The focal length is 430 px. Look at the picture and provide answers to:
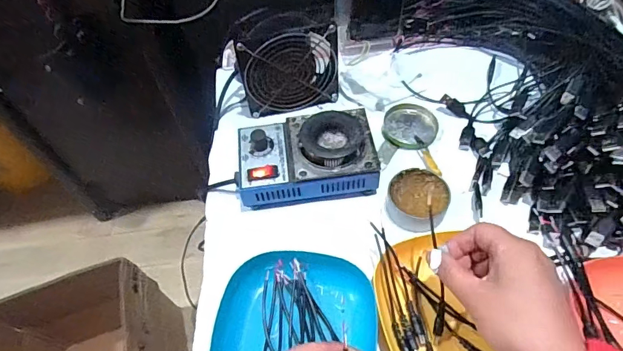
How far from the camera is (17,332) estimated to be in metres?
0.747

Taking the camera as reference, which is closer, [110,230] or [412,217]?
[412,217]

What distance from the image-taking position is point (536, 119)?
0.470m

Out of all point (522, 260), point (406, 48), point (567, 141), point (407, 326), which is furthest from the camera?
point (406, 48)

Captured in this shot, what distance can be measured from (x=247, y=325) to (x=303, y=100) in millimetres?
291

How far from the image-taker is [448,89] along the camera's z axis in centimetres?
56.2

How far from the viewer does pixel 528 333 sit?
272mm

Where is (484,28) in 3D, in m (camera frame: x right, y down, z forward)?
(0.245, -0.208, 0.602)

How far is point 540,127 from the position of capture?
1.511 feet

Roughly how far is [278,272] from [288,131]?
6.32 inches

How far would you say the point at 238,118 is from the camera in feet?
1.834

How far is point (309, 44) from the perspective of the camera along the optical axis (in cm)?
50.9

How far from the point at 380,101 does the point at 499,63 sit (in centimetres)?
18.7

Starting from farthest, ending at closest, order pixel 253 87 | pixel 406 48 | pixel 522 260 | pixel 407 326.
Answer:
1. pixel 406 48
2. pixel 253 87
3. pixel 407 326
4. pixel 522 260

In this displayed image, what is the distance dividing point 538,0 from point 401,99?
0.232m

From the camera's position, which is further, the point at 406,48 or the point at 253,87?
the point at 406,48

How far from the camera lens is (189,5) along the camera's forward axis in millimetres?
606

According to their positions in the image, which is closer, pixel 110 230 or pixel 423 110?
pixel 423 110

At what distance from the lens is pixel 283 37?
1.623 feet

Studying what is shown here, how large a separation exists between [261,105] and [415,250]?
0.868 feet

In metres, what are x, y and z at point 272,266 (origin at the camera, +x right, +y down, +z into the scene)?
(-0.038, 0.089, 0.418)

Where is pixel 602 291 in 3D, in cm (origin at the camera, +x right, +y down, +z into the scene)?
(27.5, 11.0, 40.3)

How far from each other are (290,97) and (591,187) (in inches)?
13.59
